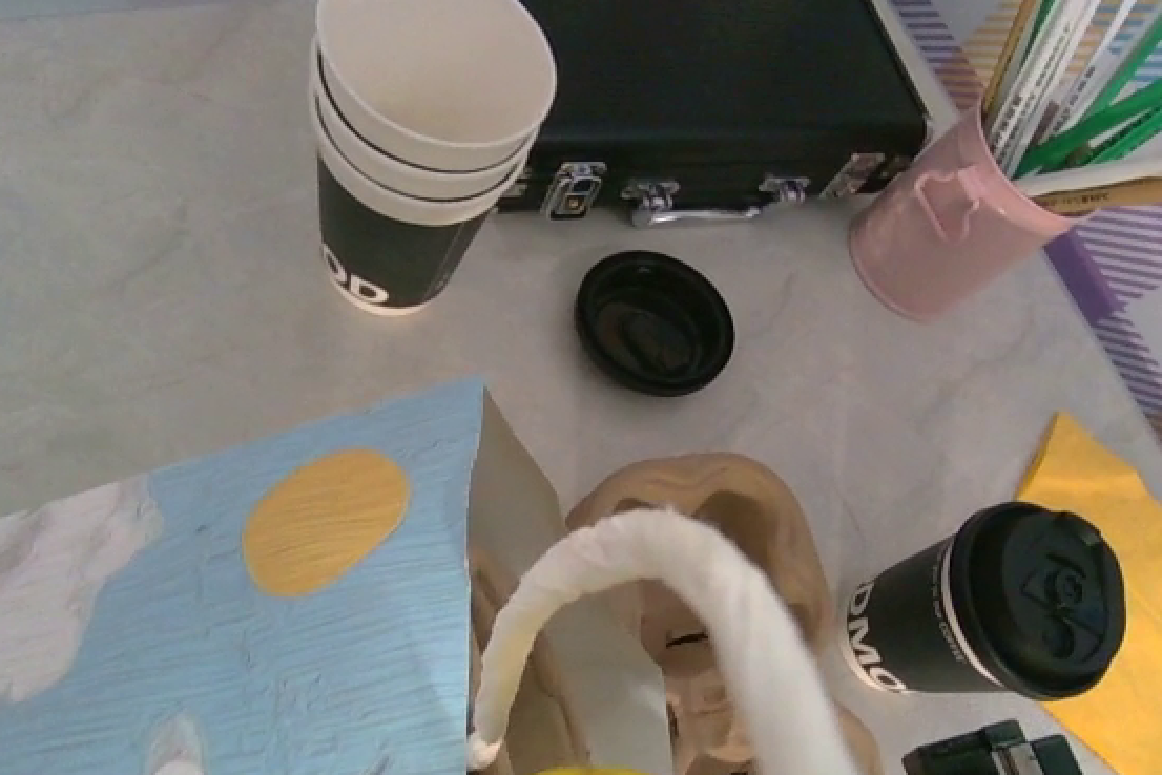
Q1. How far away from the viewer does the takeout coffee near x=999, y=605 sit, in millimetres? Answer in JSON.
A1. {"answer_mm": 344}

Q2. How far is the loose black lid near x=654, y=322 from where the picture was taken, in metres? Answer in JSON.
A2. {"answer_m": 0.46}

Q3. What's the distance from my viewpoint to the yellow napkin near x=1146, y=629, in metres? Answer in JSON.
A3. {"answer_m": 0.53}

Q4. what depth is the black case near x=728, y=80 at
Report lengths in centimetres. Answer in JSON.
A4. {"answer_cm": 46}

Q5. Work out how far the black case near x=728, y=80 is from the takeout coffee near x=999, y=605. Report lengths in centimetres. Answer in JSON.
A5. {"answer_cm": 32}

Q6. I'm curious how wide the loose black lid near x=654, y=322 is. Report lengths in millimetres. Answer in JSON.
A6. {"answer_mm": 89}

